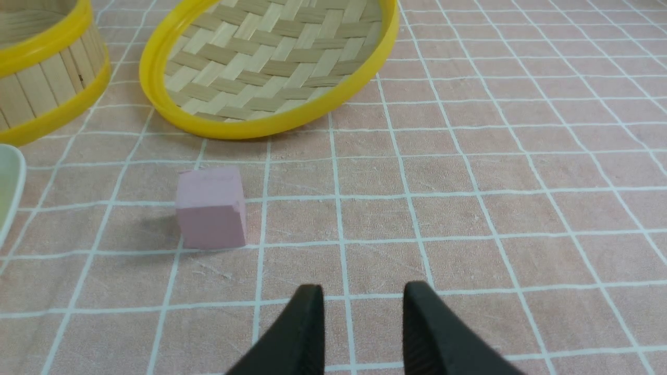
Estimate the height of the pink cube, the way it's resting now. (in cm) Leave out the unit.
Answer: 3.4
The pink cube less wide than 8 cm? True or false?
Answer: true
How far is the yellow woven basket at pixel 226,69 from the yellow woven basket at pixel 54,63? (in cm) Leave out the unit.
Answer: 12.9
